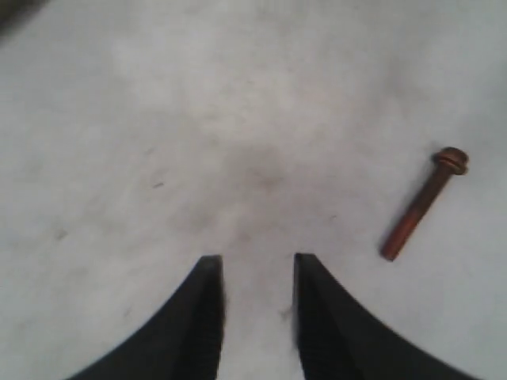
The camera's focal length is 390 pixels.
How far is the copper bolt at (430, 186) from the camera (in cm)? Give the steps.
Real size ≈ 7.9 cm
Edges: (380, 247), (460, 150)
Size in the image = √((460 - 380)² + (247 - 150)²) = 126 px
Distance = focal length × real size / size in the image = 390 × 7.9 / 126 = 24.5 cm
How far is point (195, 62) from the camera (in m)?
0.225
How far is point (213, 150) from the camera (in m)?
0.219
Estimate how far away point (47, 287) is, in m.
0.191
